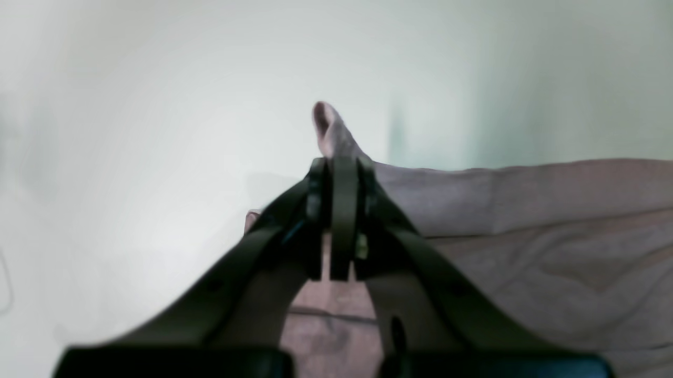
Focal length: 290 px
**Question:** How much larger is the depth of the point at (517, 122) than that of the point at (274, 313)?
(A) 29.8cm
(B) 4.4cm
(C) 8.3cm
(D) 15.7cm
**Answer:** (D) 15.7cm

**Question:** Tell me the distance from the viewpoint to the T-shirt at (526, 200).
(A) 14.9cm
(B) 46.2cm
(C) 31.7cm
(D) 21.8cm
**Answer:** (D) 21.8cm

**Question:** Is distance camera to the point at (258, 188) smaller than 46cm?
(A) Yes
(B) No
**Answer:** (A) Yes

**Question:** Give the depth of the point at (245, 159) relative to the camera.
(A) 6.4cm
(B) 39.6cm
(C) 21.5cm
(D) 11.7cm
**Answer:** (C) 21.5cm

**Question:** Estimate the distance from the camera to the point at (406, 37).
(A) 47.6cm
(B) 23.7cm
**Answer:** (B) 23.7cm

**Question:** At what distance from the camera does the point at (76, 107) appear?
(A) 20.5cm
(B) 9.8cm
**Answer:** (A) 20.5cm

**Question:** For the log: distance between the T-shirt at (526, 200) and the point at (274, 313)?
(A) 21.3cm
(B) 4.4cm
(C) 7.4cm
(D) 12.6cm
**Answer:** (A) 21.3cm

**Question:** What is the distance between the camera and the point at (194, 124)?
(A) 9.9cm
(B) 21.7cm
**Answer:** (B) 21.7cm

